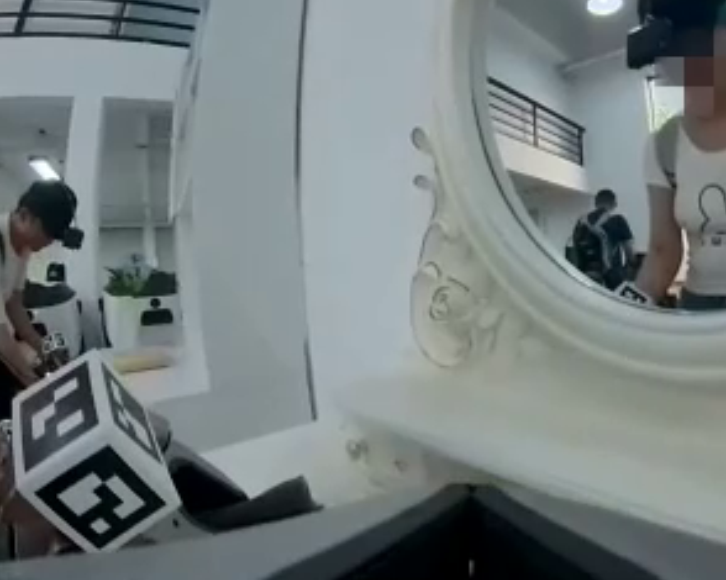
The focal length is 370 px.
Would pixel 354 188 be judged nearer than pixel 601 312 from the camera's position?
No

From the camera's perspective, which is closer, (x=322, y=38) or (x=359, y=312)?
(x=359, y=312)

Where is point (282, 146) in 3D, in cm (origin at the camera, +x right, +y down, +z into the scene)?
(-21.5, -36.2, 95.0)

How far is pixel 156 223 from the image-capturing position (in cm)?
375.6

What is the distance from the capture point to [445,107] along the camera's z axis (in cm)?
40.6

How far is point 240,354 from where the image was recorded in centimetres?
90.7

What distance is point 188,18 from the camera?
2.782 metres

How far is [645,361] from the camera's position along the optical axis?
0.739 feet

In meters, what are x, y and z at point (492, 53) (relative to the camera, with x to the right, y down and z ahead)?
(0.148, -0.305, 0.406)

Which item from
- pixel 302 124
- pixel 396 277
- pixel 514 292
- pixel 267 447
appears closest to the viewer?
pixel 514 292

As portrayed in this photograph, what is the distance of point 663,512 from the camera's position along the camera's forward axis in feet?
0.453

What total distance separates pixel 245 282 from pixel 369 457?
0.628m

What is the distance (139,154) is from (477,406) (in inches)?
168.09

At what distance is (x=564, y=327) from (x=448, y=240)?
18.2cm

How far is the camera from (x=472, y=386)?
406 mm

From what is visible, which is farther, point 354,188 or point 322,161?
point 322,161

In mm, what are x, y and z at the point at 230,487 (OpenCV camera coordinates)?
(-124, 171, 315)

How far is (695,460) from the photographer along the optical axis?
178 mm

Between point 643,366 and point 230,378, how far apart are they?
86.4 cm

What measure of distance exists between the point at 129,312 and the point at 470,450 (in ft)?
6.178

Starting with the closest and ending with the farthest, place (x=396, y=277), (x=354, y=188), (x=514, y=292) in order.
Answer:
(x=514, y=292), (x=396, y=277), (x=354, y=188)

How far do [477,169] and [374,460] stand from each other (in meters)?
0.338

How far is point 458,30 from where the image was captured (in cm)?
39.2
